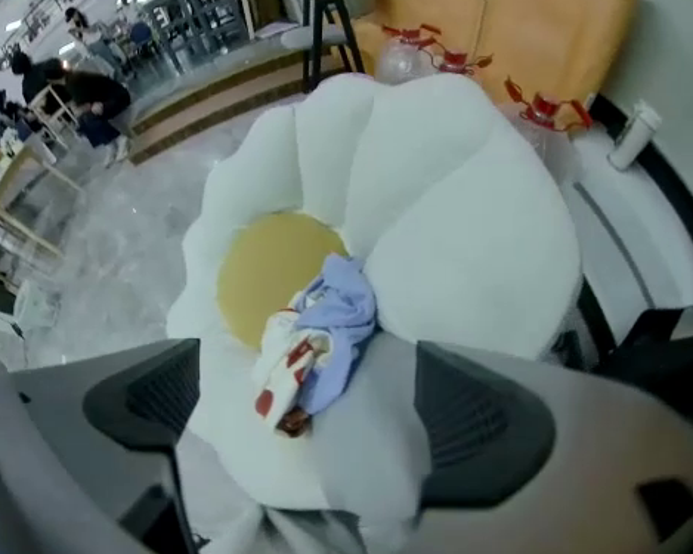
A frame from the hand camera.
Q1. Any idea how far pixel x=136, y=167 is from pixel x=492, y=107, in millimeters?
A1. 1984 mm

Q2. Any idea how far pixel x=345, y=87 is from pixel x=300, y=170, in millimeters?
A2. 223 mm

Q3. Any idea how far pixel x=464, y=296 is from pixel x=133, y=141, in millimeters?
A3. 2216 mm

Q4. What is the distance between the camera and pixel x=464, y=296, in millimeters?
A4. 234 mm

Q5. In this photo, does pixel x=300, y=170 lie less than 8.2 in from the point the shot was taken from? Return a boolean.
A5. false

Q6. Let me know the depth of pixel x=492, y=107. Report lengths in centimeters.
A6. 19.4 cm

